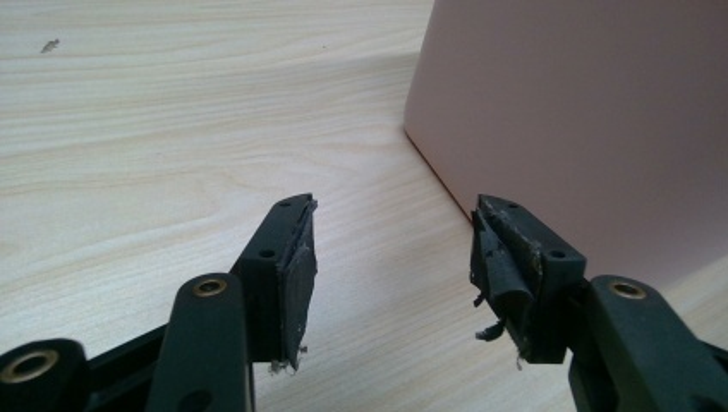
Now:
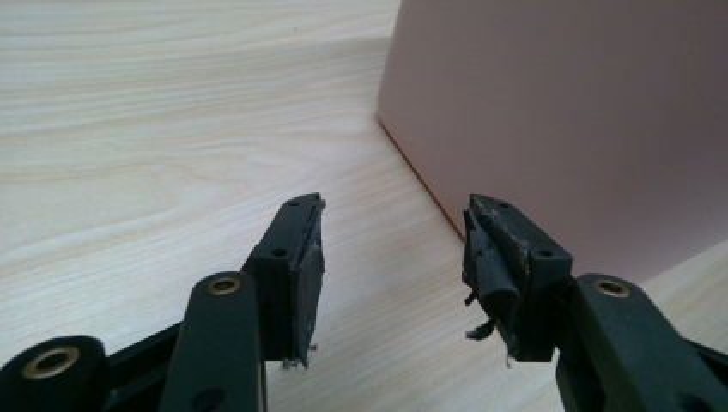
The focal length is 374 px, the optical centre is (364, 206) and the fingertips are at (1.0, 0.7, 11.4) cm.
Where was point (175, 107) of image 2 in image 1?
[217, 120]
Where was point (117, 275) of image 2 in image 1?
[162, 275]
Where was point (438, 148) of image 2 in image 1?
[464, 158]
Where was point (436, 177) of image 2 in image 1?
[462, 186]
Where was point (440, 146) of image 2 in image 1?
[466, 157]
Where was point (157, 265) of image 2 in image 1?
[203, 265]
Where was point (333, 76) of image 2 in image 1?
[362, 91]
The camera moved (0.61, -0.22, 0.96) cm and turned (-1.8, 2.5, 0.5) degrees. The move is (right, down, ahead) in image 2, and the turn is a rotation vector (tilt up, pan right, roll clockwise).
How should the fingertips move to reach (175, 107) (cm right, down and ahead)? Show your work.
In image 1: (217, 120)
Lens distortion: small
Without the rotation = (217, 120) rotated by (1.8, -2.5, -0.5) degrees = (196, 107)
Parallax in x = 196 - 175 = 21 px
Pixels from centre = 196 - 364 = -168 px
Depth = (focal length × move right - pixels from centre × move ahead) / parallax = (374 × 0.61 - (-168) × 0.96) / 21 = (228.14 - (-161.28)) / 21 = 389.42 / 21 = 18.5 cm
Right of the camera = (x - centre x) × depth / focal length = (175 - 364) × 18.5 / 374 = -9.3 cm
Down from the camera = (y - centre y) × depth / focal length = (107 - 206) × 18.5 / 374 = -4.9 cm
From the fingertips = (right, down, depth) - fingertips = (-9.3, -4.9, 18.5) - (1.0, 0.7, 11.4) = (-10.3, -5.6, 7.1) cm
Between the fingers? no
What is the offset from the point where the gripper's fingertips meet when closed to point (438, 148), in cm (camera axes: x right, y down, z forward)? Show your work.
In image 1: (464, 158)
Lens distortion: small
Without the rotation = (464, 158) rotated by (1.8, -2.5, -0.5) degrees = (447, 146)
Parallax in x = 447 - 438 = 9 px, too small to triangulate
Depth ≈ 16.9 cm
Right of the camera = (x - centre x) × depth / focal length = (438 - 364) × 16.9 / 374 = 3.3 cm
Down from the camera = (y - centre y) × depth / focal length = (148 - 206) × 16.9 / 374 = -2.6 cm
From the fingertips = (right, down, depth) - fingertips = (3.3, -2.6, 16.9) - (1.0, 0.7, 11.4) = (2.3, -3.3, 5.5) cm
Between the fingers? no
